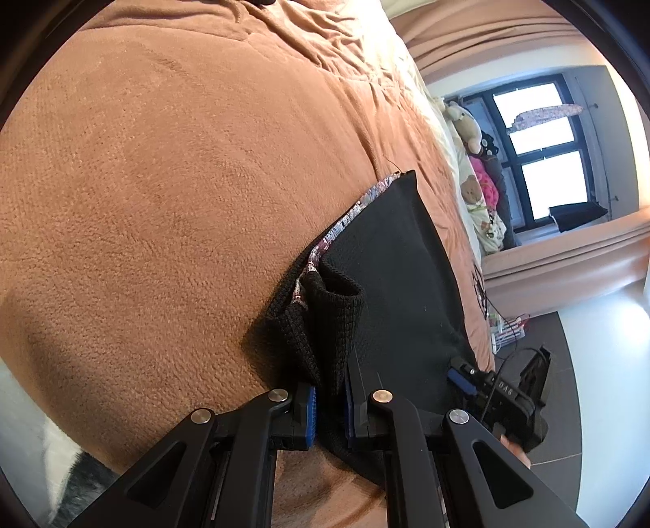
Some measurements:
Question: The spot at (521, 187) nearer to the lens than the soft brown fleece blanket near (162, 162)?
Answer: no

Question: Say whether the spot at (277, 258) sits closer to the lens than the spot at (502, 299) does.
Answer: yes

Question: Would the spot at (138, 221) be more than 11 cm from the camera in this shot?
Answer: no

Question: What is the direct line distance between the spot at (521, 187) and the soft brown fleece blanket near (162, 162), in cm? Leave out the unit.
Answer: 272.4

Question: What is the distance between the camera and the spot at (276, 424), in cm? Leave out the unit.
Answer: 6.8

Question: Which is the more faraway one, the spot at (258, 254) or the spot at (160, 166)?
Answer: spot at (258, 254)

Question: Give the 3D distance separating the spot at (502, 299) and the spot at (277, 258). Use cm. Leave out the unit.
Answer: 201.0

